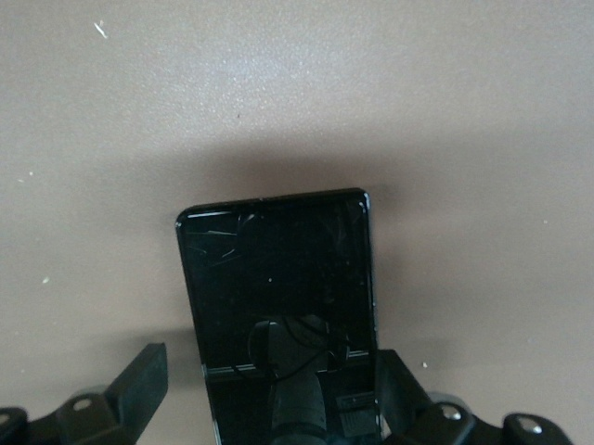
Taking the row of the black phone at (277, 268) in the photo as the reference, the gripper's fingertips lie below it.
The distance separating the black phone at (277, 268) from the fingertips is 5.4 centimeters.
